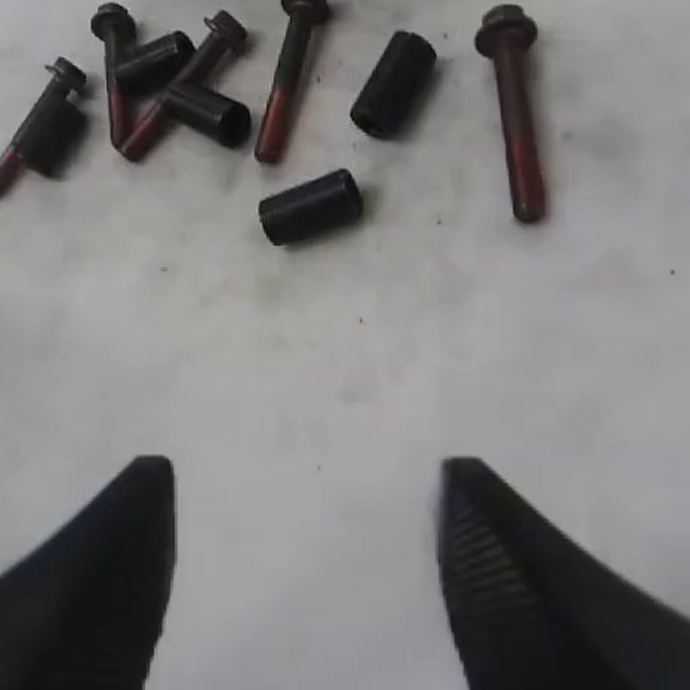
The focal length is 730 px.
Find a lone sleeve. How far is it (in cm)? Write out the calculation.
Pixel: (311, 206)
Edge pixels: (263, 229), (359, 191)
Size in the image = sqrt((359 - 263)^2 + (229 - 191)^2) = 103 px
Physical size ≈ 3.6 cm
Distance from the camera = focal length * physical size / size in the image = 730 * 3.6 / 103 = 25.5 cm
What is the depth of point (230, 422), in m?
0.251
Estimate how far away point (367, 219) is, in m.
0.257
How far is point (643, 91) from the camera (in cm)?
23.1
